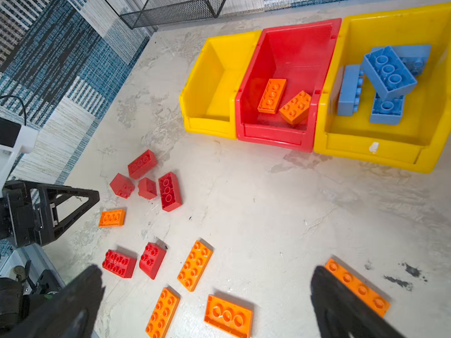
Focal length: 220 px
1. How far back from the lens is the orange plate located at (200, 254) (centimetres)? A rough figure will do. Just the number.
34
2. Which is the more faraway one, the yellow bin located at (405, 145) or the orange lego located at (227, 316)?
orange lego
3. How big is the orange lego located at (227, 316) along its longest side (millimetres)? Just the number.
64
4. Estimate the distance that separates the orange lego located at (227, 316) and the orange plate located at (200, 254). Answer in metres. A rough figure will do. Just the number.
0.09
